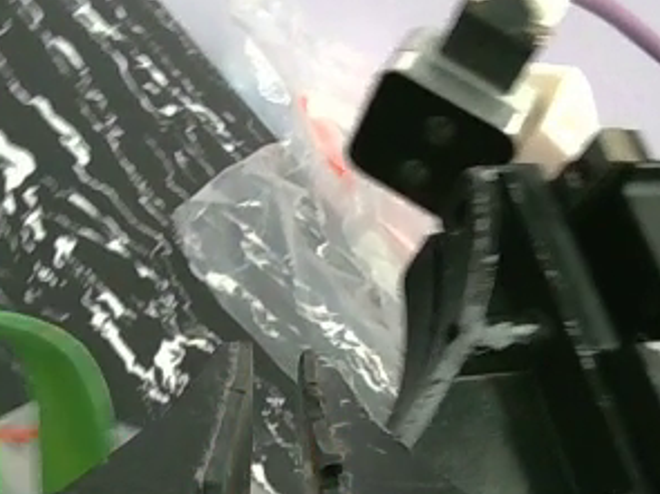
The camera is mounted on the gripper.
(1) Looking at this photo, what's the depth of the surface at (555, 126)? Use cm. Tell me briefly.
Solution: Maybe 21.5 cm.
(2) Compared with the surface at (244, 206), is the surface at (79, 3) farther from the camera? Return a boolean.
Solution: True
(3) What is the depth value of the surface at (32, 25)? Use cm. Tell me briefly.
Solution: 55.5 cm.
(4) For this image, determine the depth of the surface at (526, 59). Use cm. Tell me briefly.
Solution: Looks like 22.5 cm.
